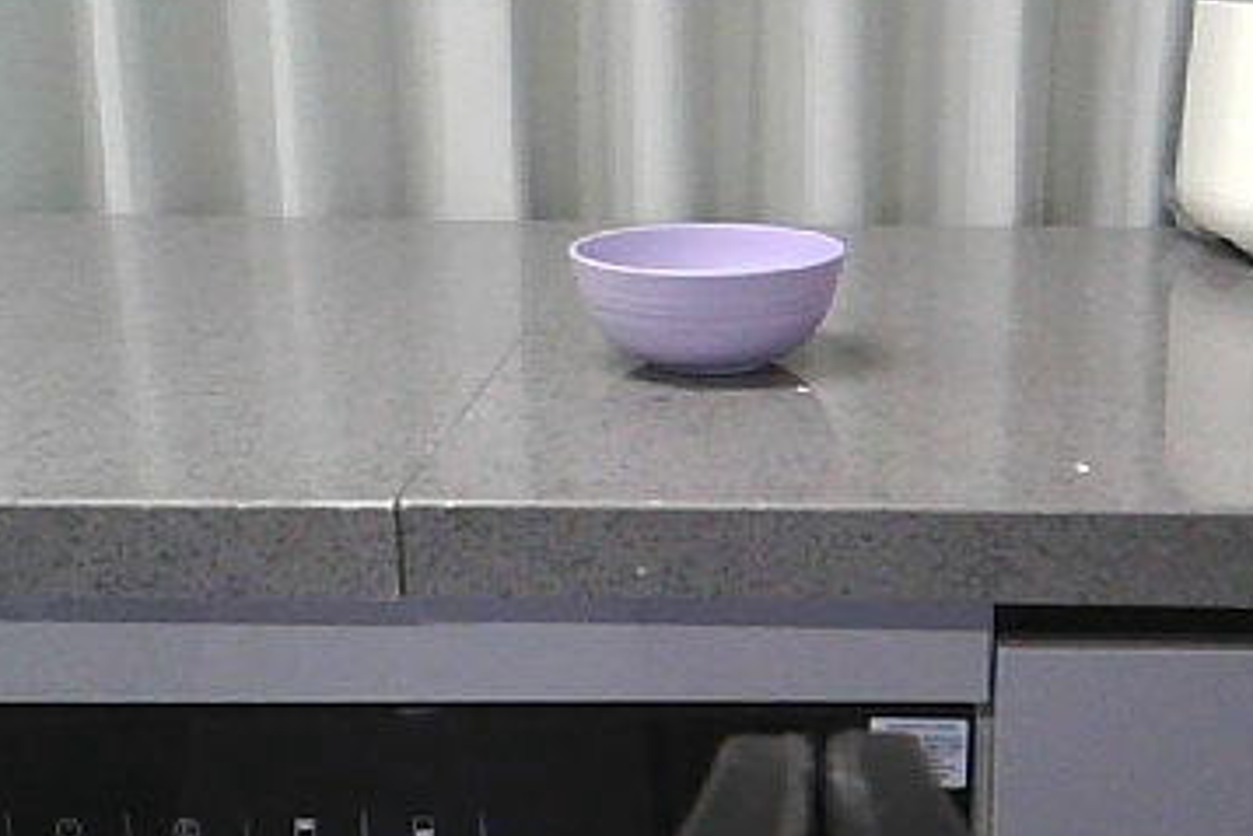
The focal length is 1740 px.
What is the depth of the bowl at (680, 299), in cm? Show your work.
True span ≈ 11.3 cm
Opposite edges: (586, 299), (831, 299)
Span in the image = 831 − 586 = 245 px
Depth = focal length × true span ÷ span in the image = 1740 × 11.3 ÷ 245 = 80.3 cm
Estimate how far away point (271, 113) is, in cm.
126.0
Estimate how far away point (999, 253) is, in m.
1.141
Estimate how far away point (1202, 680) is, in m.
0.673
